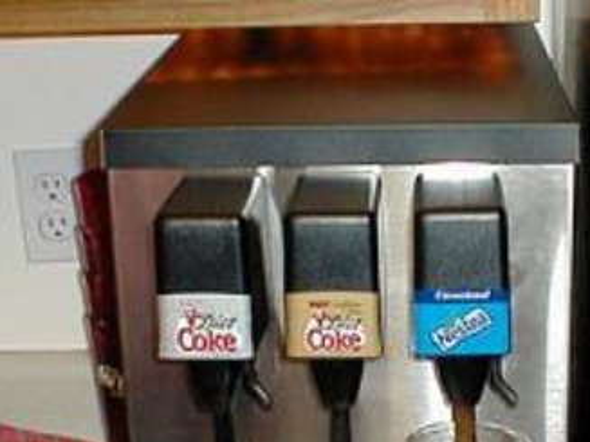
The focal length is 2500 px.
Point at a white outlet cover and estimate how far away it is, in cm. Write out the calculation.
Pixel: (47, 202)
Edges: (44, 148), (51, 260)
Apparent size = √((51 − 44)² + (260 − 148)²) = 112 px
Physical size ≈ 10.1 cm
Distance from the camera = focal length × physical size ÷ apparent size = 2500 × 10.1 ÷ 112 = 225.4 cm
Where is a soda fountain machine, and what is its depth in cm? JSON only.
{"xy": [349, 386], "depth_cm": 166.5}
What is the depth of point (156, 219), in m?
1.617
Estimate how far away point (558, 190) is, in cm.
163.5
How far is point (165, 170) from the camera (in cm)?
164.8
